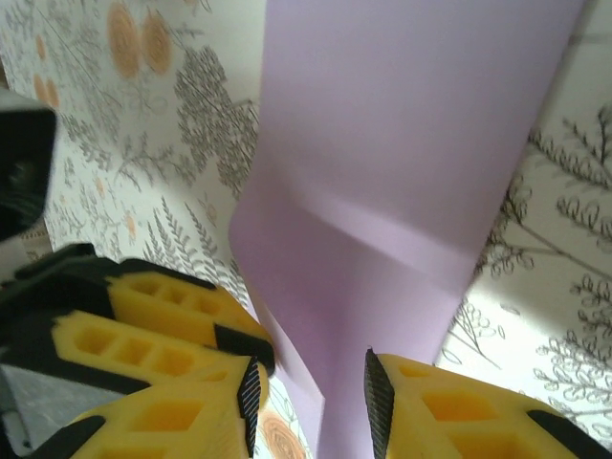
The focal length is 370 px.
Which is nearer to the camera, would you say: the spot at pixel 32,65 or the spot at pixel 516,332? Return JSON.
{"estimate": "spot at pixel 516,332"}

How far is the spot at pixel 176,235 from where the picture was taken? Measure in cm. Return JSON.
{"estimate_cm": 23.5}

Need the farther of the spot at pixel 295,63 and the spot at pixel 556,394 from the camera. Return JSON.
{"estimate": "spot at pixel 295,63"}

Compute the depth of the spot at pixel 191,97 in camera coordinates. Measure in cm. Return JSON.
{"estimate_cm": 18.0}

